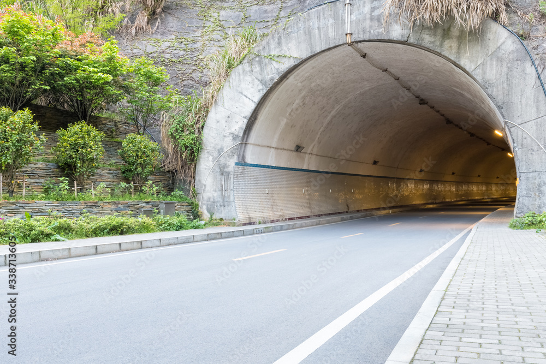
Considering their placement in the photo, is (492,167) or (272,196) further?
(492,167)

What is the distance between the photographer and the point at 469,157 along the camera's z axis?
41.7 meters

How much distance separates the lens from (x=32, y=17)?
661 inches

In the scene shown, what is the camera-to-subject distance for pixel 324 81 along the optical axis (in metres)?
17.3

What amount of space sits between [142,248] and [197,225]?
4.43m

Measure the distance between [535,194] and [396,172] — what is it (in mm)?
18380

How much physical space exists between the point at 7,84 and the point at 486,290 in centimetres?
1790

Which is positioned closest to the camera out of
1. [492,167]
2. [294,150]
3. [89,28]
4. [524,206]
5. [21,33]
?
[524,206]

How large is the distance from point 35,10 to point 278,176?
60.3 ft

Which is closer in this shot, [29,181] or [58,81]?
[29,181]

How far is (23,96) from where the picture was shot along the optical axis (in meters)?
17.8

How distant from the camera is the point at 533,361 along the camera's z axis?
10.2 feet

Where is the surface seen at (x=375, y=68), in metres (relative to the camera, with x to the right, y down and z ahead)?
(4.10, -4.55, 16.94)

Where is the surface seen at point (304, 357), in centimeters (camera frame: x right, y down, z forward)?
(27, 149, 357)

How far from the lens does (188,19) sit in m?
28.2

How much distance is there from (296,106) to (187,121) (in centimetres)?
470

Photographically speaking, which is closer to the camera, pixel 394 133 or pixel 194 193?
pixel 194 193

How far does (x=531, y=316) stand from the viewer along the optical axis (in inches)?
167

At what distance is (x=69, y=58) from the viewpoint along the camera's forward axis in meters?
18.2

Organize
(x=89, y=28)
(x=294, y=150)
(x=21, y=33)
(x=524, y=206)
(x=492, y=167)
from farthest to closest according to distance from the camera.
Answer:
1. (x=492, y=167)
2. (x=89, y=28)
3. (x=294, y=150)
4. (x=21, y=33)
5. (x=524, y=206)

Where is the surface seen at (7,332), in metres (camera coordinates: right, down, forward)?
(-2.62, 1.49, 4.18)

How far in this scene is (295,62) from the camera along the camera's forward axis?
15.9 meters

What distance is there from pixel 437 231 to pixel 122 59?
1506cm
